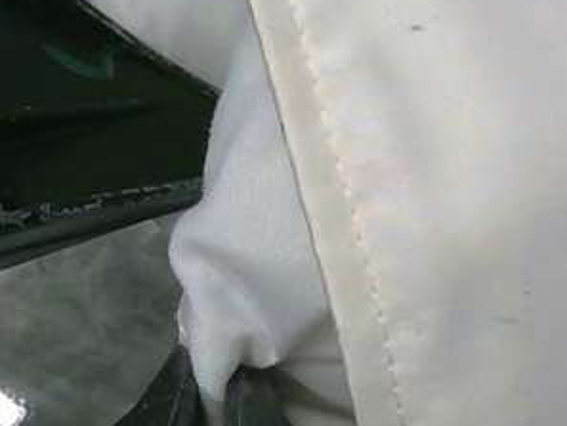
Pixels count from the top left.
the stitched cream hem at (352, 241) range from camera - 4.8 inches
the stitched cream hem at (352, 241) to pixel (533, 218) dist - 1.3 inches
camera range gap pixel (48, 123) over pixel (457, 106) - 1.2 inches
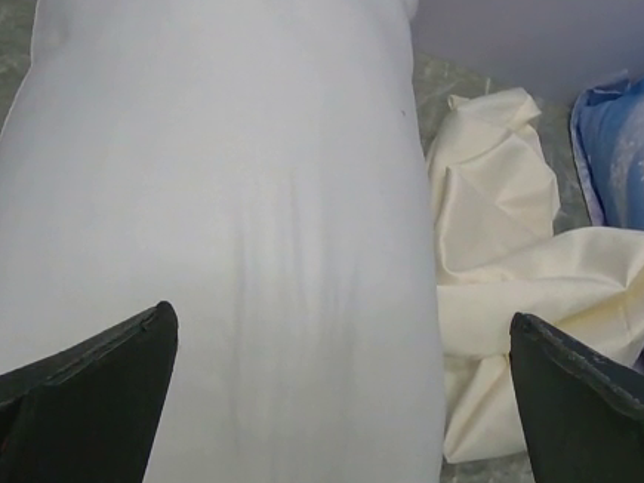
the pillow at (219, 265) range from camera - 10.6 inches
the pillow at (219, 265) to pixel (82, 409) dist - 6.5 inches
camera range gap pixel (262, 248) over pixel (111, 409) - 6.4 inches
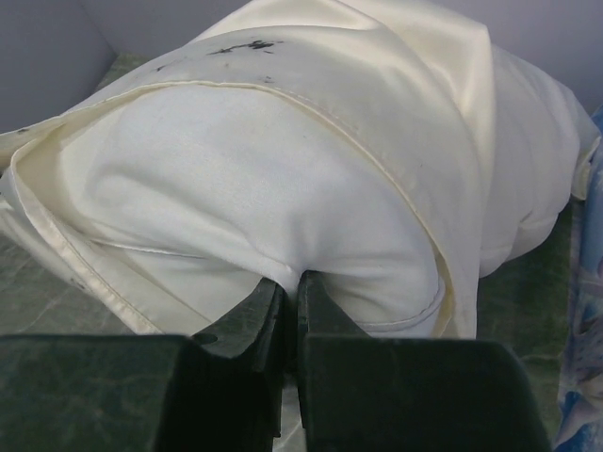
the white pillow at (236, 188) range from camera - 5.1 inches
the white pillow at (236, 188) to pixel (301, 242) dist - 1.2 inches
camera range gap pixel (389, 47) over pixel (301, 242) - 2.6 inches
